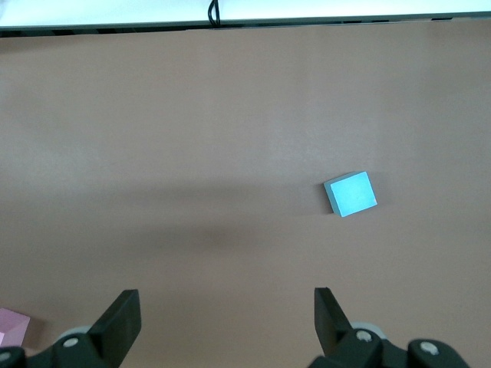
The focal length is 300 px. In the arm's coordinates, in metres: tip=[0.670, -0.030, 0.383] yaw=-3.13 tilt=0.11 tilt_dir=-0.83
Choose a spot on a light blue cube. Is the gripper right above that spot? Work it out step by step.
Light blue cube: pixel (350, 192)
Going straight down, the gripper lands at: (254, 210)
Error right in the image ≈ 0.158 m
Error up in the image ≈ 0.035 m
Image right, in the arm's axes = (cos(yaw), sin(yaw)) = (cos(-3.13), sin(-3.13)) = (-1.000, -0.012)
Image up, in the arm's axes = (-sin(yaw), cos(yaw)) = (0.012, -1.000)
Move = error right × image right + error up × image up = 0.158 × (-1.000, -0.012) + 0.035 × (0.012, -1.000) = (-0.158, -0.037) m
Target = tip + move = (0.670, -0.030) + (-0.158, -0.037) = (0.512, -0.067) m
Length of the move = √((-0.158)² + (-0.037)²) = 0.162 m
Lined up (within 0.02 m)? 0.162 ≥ 0.02, so no
